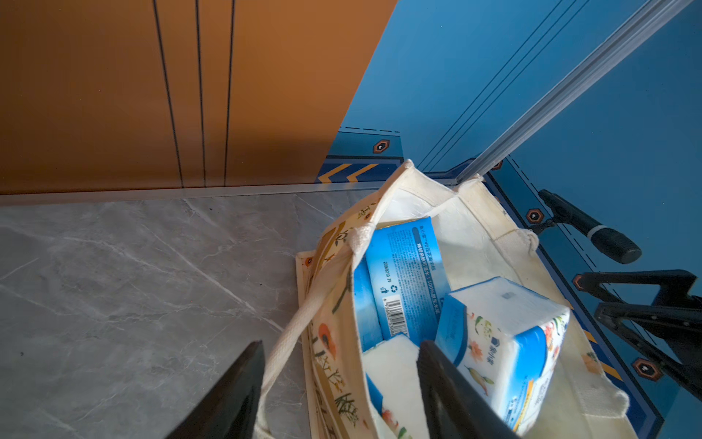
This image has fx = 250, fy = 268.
Looking at the image, is the barcode situated on the gripper's left or right?

right

What is the remaining forward travel for the fingers to reach the tissue pack @ (501, 333) (inches)? Leave out the unit.

2.9

How far is the tissue pack @ (501, 333) displaced sideways from the gripper fingers (inches)? Leave out the unit. Count right as positive.

4.9

